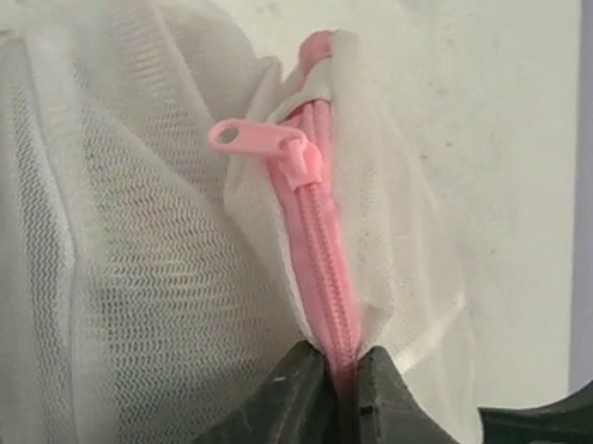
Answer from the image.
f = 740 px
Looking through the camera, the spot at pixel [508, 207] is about 23.9 inches away.
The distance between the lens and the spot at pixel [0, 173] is 6.5 inches.
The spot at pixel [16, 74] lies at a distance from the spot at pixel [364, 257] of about 3.6 inches.
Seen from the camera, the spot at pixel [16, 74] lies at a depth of 6.9 inches.
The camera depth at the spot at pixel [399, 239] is 5.9 inches.
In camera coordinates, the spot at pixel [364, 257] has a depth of 5.7 inches.
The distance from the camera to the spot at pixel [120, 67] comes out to 7.0 inches.
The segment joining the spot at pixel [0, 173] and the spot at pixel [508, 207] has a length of 19.8 inches.
